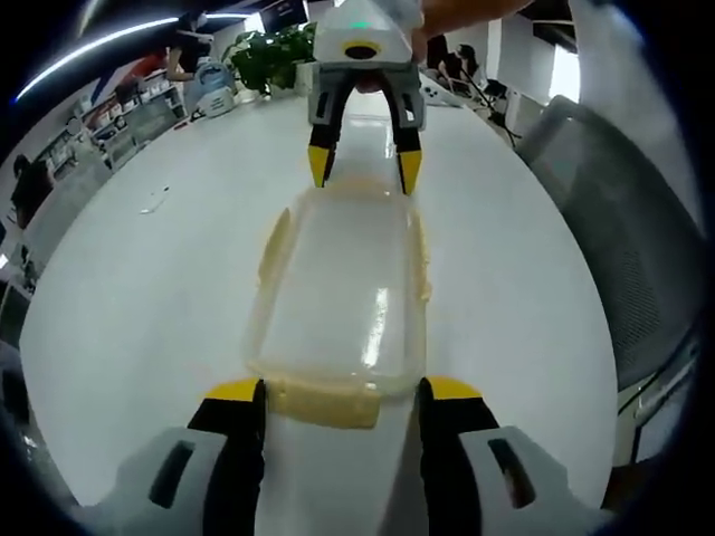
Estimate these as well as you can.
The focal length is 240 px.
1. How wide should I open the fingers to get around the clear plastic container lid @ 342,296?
About 0.120 m, judging by the image.
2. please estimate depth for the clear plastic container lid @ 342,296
The clear plastic container lid @ 342,296 sits about 0.157 m away.
